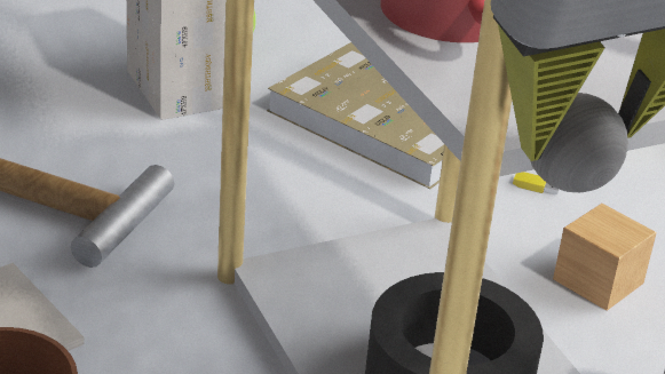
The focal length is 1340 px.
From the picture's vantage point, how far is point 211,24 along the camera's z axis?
1.143 meters

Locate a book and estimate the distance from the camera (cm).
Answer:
(359,114), 116.0 cm

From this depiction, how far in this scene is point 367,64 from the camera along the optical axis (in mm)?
1235

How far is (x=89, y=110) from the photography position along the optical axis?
46.45 inches

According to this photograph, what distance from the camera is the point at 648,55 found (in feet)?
1.803

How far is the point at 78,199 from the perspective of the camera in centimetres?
103.1

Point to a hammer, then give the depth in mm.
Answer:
(23,182), 1046 mm

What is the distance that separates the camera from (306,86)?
47.01 inches

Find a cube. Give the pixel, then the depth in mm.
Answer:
[603,255], 978 mm

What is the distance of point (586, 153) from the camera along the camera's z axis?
0.548m

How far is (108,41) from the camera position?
1.286m
